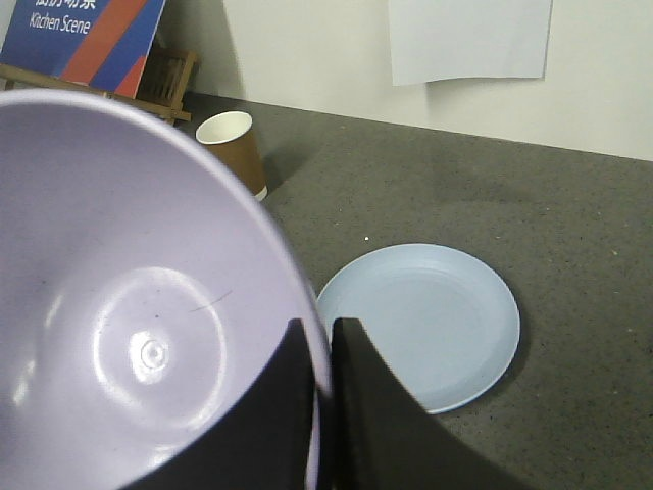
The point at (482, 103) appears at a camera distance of 78.9 cm.
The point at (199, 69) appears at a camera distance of 113.9 cm.
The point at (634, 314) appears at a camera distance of 52.5 cm.
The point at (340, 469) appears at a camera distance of 9.3 cm.
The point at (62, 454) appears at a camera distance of 15.6 cm.
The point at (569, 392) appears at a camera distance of 47.8 cm.
